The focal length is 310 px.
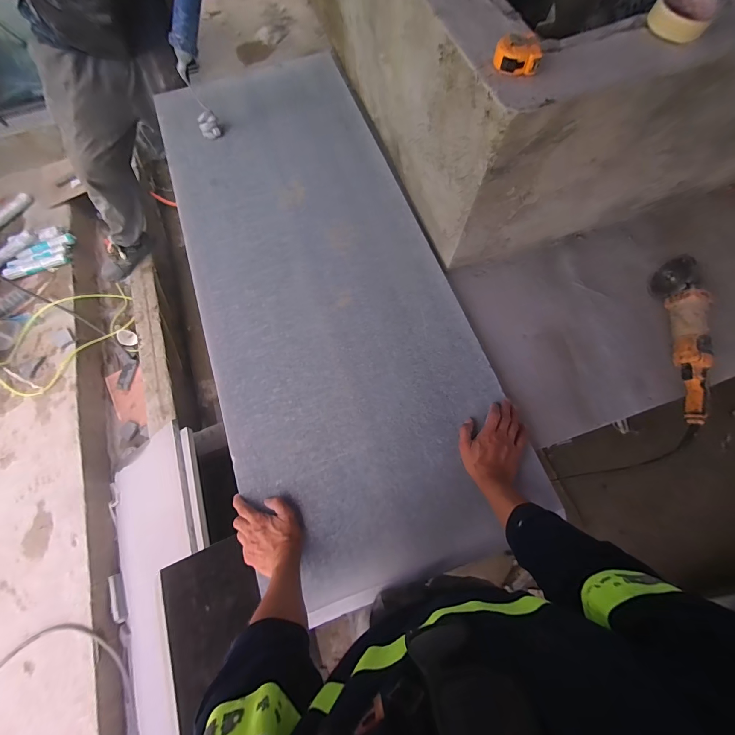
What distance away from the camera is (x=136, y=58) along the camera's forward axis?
1004 millimetres

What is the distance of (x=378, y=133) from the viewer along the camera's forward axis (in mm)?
964

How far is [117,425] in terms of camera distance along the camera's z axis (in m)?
1.60

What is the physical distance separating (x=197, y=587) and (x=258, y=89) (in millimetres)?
1551

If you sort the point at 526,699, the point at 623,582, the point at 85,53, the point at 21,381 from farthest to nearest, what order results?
1. the point at 21,381
2. the point at 85,53
3. the point at 623,582
4. the point at 526,699

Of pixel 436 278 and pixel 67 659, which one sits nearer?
pixel 436 278

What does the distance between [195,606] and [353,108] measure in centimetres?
150.6

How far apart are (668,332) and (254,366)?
3.235 feet

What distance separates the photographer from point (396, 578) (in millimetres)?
593

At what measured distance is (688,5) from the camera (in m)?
0.49

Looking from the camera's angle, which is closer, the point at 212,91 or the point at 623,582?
the point at 623,582

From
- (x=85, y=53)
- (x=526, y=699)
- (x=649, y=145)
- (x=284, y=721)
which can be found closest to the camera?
(x=526, y=699)

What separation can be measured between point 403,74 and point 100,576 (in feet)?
6.38

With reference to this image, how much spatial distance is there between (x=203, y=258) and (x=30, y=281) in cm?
155.7

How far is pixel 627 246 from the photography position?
34.70 inches

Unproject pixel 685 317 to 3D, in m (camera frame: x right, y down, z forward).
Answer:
(0.743, -0.117, 0.736)

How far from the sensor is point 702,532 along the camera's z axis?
53.49 inches

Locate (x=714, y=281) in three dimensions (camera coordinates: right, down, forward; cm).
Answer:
(95.9, -23.8, 87.0)

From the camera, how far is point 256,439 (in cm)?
67.5

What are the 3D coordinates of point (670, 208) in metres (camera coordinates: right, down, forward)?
(0.845, -0.442, 0.878)

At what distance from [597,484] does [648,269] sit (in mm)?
1009

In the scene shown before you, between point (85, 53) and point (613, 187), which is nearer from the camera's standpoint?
point (613, 187)

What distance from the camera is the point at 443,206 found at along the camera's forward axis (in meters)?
0.72
